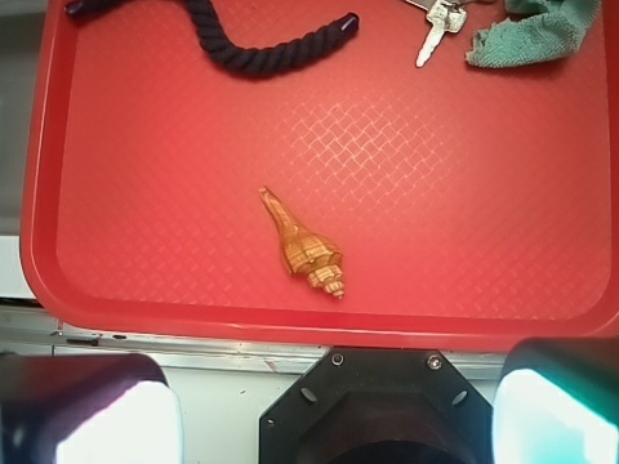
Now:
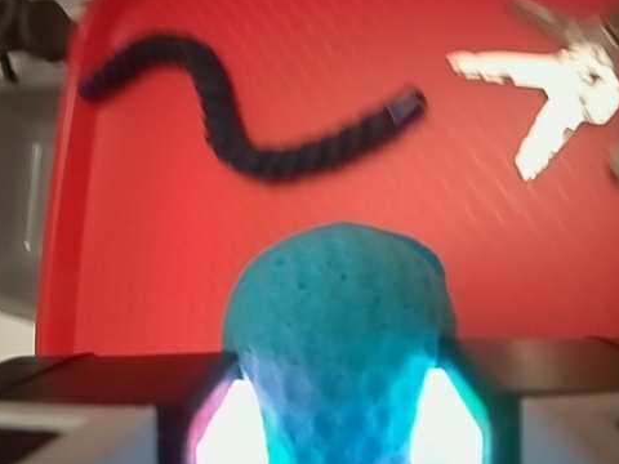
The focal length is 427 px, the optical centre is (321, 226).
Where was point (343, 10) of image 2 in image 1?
out of view
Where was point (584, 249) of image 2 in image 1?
[455, 106]
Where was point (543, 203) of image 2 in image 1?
[430, 81]
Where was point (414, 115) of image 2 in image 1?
[352, 27]
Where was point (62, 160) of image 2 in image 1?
[47, 68]
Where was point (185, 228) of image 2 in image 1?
[176, 116]
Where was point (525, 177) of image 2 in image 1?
[419, 66]
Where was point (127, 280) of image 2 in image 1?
[119, 165]
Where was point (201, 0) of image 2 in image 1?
out of view
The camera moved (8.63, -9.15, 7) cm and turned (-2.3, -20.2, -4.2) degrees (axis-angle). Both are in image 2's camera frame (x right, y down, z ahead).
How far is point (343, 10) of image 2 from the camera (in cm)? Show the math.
Match in image 1: out of view, so can't triangulate
Estimated depth ≈ 20.3 cm
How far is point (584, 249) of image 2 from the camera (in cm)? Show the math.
Match in image 1: (455, 106)
Lens distortion: too large to triangulate
Estimated depth ≈ 16.4 cm
